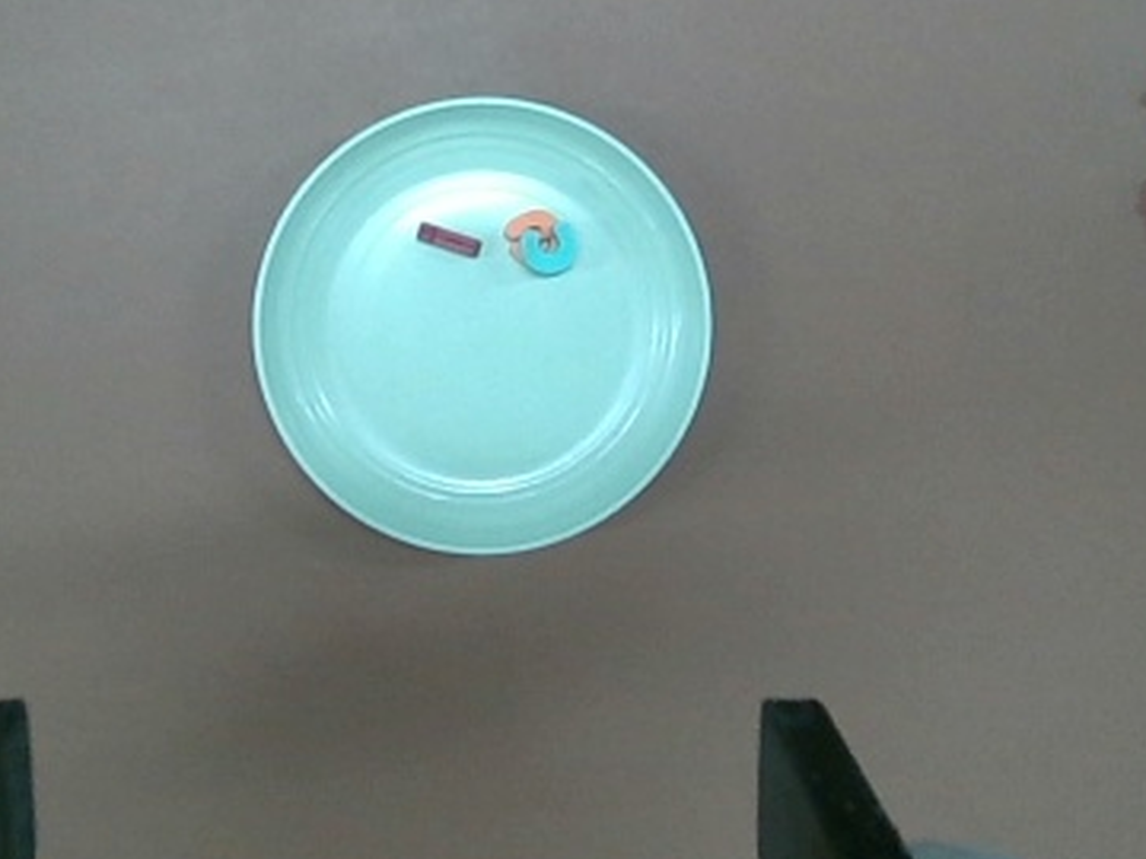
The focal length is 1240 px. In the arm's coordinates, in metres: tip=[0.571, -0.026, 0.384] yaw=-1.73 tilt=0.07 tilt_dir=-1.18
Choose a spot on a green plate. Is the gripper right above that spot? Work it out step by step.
Green plate: at (402, 405)
Spot straight below the gripper: (404, 355)
Error right in the image ≈ 0.000 m
Error up in the image ≈ -0.022 m
Image right, in the arm's axes = (cos(yaw), sin(yaw)) = (cos(-1.73), sin(-1.73)) = (-0.159, -0.987)
Image up, in the arm's axes = (-sin(yaw), cos(yaw)) = (0.987, -0.159)
Move = error right × image right + error up × image up = 0.000 × (-0.159, -0.987) + (-0.022) × (0.987, -0.159) = (-0.022, 0.003) m
Target = tip + move = (0.571, -0.026) + (-0.022, 0.003) = (0.549, -0.023) m
Distance to move = √((-0.022)² + 0.003²) = 0.022 m
Lined up (within 0.02 m)? 0.022 ≥ 0.02, so no
